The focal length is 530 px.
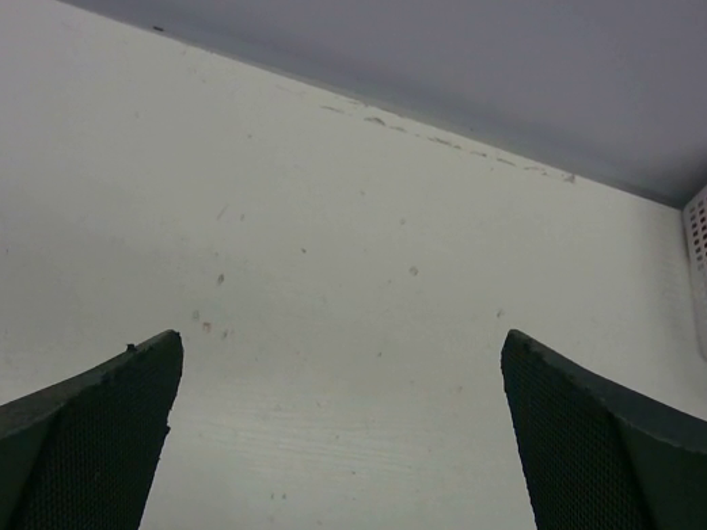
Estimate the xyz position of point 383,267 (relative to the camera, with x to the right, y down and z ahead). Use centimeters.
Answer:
(2.5, 0.2, 44.8)

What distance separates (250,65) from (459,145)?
213 millimetres

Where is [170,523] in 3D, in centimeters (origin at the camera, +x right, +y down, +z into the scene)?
(-11.5, 16.2, 32.5)

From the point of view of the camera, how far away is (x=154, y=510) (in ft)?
1.068

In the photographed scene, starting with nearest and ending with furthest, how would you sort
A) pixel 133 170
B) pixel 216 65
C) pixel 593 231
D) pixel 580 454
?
1. pixel 580 454
2. pixel 133 170
3. pixel 216 65
4. pixel 593 231

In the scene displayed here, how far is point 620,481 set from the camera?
3.20 inches

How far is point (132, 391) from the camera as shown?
0.388ft

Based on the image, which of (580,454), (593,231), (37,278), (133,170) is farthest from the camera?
(593,231)

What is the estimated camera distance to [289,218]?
43.4 centimetres

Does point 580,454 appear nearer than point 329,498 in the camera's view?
Yes

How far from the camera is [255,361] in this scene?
15.04 inches

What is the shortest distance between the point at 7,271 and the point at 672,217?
65.9 cm

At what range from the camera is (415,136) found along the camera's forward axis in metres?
0.515

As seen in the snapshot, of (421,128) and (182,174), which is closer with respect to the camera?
(182,174)

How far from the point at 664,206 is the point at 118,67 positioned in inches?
23.26

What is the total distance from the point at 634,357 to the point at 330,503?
33.8cm

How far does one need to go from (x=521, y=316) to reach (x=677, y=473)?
0.430 metres

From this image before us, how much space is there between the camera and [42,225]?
36.5 centimetres

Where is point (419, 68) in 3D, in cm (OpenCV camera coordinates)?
(6.2, -18.3, 49.5)

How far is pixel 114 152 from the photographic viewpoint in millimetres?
402

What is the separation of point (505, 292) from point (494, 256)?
0.115 ft

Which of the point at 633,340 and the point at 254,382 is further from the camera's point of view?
the point at 633,340

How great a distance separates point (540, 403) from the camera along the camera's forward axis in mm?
119
